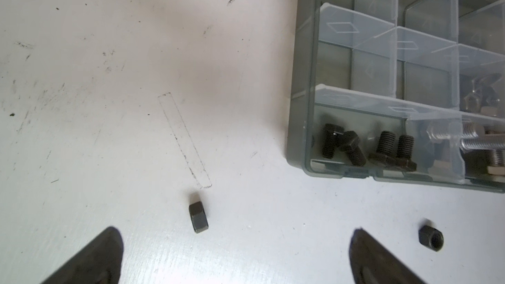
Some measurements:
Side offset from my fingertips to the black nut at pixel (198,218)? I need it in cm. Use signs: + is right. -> -3.1
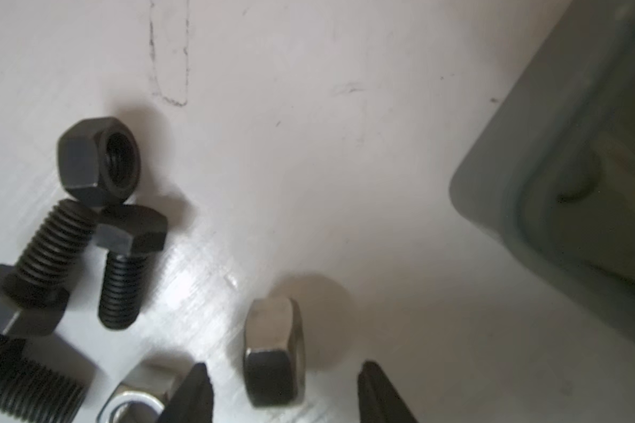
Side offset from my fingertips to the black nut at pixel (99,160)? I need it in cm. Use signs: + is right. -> -4.7
